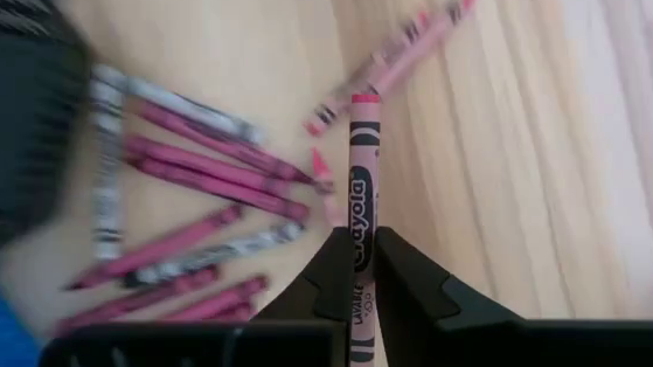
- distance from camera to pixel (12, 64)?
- around 18.3 centimetres
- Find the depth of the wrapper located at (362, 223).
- around 10.3 centimetres
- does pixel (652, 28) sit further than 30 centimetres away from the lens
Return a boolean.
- false
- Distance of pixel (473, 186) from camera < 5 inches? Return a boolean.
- false
